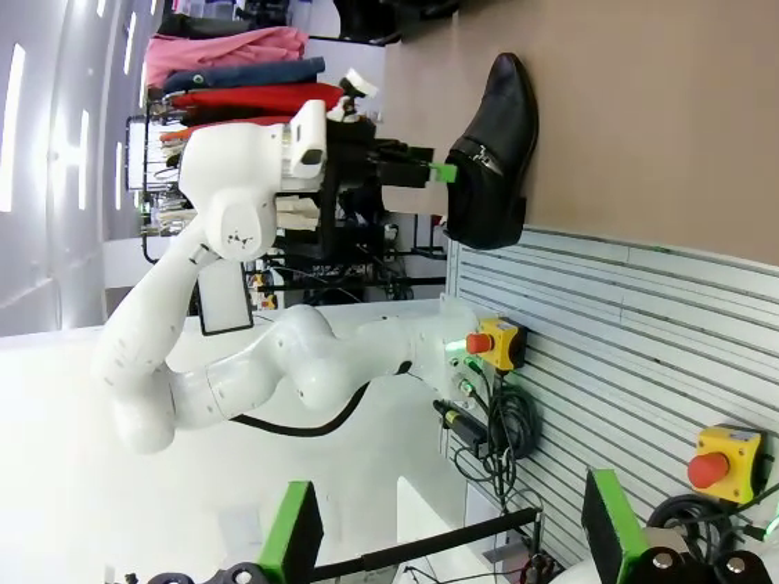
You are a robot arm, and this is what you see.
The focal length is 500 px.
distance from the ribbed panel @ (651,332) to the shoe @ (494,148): 33cm
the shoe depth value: 61cm
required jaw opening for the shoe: 10cm
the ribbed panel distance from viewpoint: 66cm
